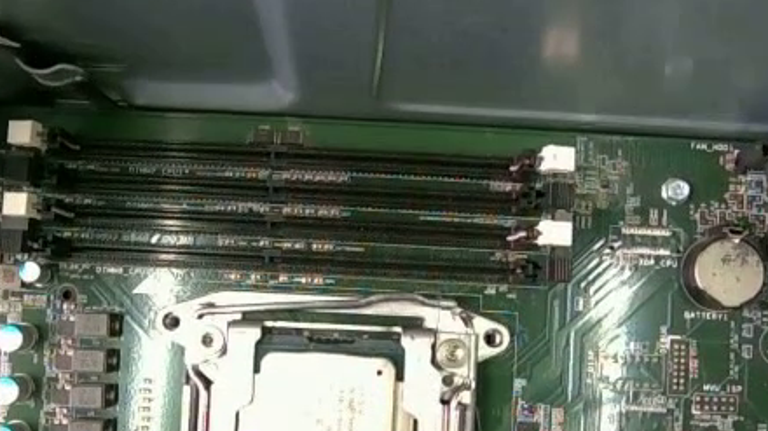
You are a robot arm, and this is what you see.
Looking at the picture, what's the actual width of the coin battery, in centimetres?
=> 2.3 centimeters
Distance of the dull silver cpu cover near (x=458, y=421) relative to the coin battery near (x=726, y=269), in centimetres?
=> 8.9 centimeters
distance camera the coin battery
(Unit: centimetres)
=> 19.7 centimeters
